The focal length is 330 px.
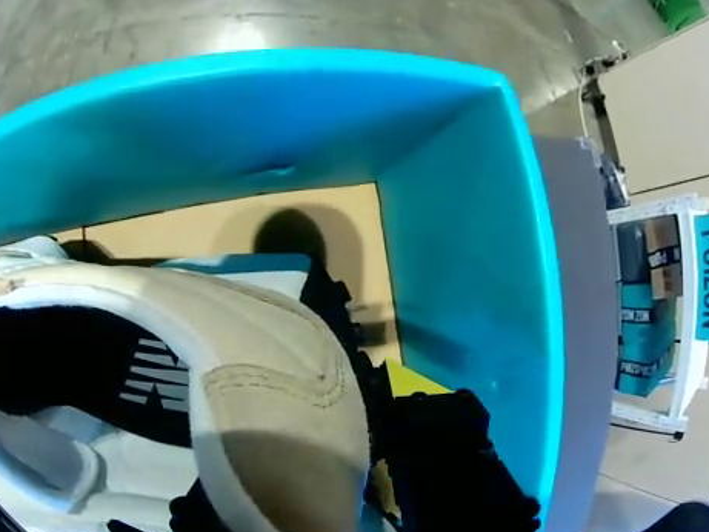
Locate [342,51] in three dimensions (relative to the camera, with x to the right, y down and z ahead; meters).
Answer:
(-0.004, -0.061, 0.078)

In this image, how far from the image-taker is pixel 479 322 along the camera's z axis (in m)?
0.14

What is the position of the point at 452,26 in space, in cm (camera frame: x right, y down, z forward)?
(49.2, -117.8, 123.3)

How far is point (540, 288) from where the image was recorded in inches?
3.82

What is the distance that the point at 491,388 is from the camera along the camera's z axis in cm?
13.1

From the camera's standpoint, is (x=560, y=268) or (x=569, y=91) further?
(x=569, y=91)

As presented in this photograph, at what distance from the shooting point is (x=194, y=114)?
8.5 cm

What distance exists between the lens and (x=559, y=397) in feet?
0.32

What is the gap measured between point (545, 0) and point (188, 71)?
2967 millimetres

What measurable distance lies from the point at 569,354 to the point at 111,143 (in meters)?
0.40

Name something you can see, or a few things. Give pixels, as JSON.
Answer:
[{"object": "shoe", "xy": [151, 372]}]

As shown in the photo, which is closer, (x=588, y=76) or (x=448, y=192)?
(x=448, y=192)

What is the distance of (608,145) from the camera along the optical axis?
1.53 metres

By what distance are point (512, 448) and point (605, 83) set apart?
2.40 meters

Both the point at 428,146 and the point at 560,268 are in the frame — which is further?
the point at 560,268

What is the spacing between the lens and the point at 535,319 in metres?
0.10

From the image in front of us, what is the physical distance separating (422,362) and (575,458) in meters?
0.33

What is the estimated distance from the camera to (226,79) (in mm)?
72
